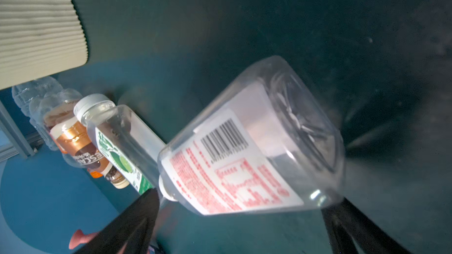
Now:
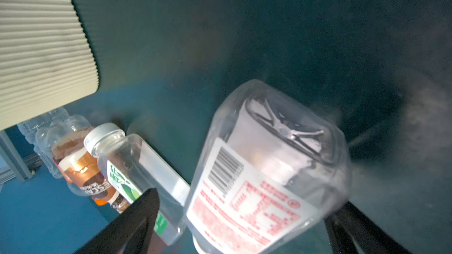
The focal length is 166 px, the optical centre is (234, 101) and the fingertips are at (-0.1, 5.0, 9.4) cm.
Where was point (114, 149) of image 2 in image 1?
[103, 118]
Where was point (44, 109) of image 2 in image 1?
[33, 75]
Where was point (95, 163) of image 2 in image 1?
[85, 132]
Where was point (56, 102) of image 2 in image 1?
[44, 68]
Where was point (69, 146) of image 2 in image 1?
[61, 115]
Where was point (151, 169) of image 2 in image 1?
[138, 137]
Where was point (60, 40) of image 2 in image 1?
[44, 3]
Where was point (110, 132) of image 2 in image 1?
[99, 102]
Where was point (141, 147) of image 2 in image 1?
[131, 118]
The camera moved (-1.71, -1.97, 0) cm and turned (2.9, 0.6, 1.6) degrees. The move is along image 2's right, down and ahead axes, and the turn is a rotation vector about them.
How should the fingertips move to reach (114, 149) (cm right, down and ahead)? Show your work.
Same point in image 1: (103, 118)
Lens distortion: small, but non-square pixels can throw off triangulation
Depth by eye ≈ 19.1 cm
Right of the camera ≈ -13.9 cm
Down from the camera ≈ 5.2 cm
Offset = (right, down, depth) - fingertips = (-13.9, 5.2, 19.1) - (-0.1, 5.0, 9.4) = (-13.8, 0.2, 9.7) cm
If I closed now, would that point be between the fingertips? no
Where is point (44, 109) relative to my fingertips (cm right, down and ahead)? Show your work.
Same point in image 1: (33, 75)
Lens distortion: small, but non-square pixels can throw off triangulation
Depth by eye ≈ 17.6 cm
Right of the camera ≈ -20.3 cm
Down from the camera ≈ 0.8 cm
Offset = (right, down, depth) - fingertips = (-20.3, 0.8, 17.6) - (-0.1, 5.0, 9.4) = (-20.2, -4.2, 8.2) cm
If I closed now, would that point be between the fingertips? no
